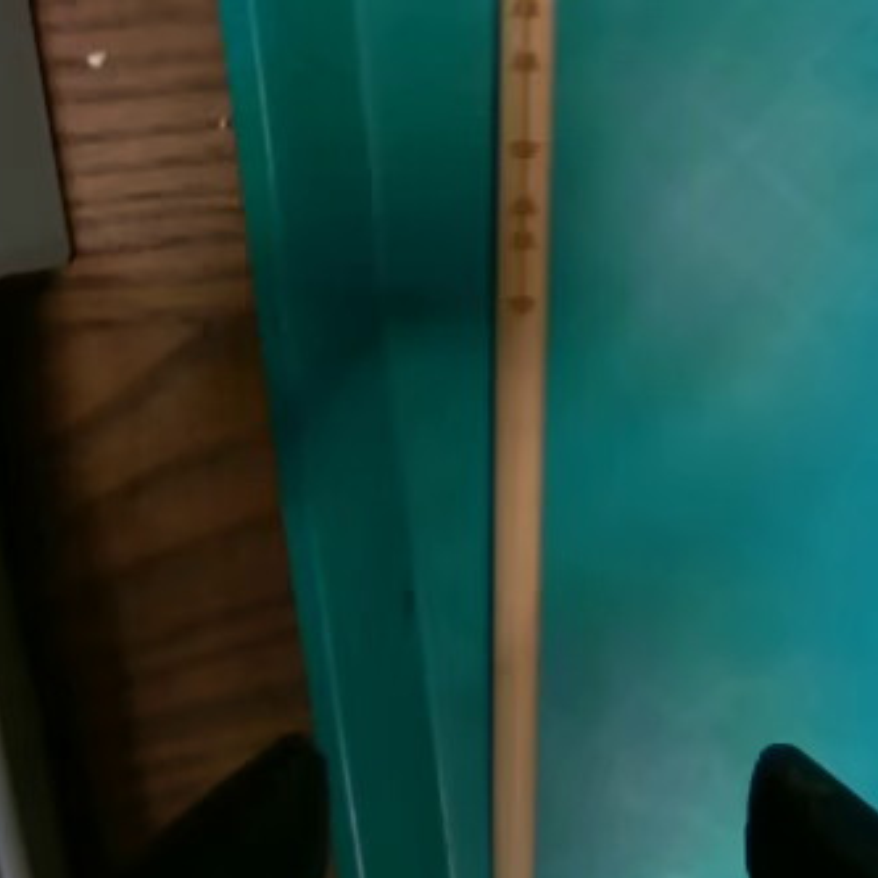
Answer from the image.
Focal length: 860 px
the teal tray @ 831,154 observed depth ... 5 inches.
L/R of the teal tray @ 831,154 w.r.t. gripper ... Right.
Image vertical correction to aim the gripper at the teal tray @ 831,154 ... Up.
